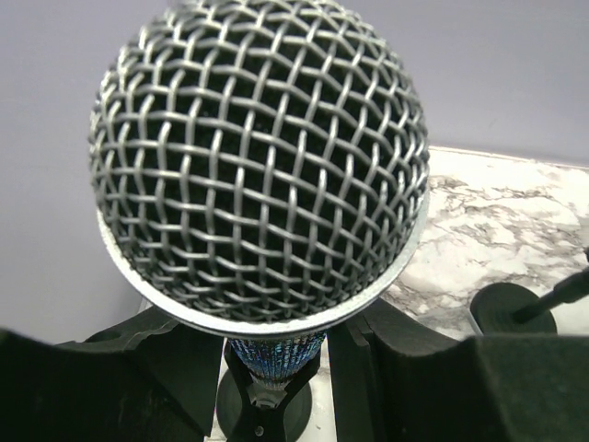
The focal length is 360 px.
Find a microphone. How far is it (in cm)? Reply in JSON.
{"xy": [260, 156], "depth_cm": 5.9}
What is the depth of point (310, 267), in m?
0.063
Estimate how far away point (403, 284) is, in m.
0.509
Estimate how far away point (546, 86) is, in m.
0.538
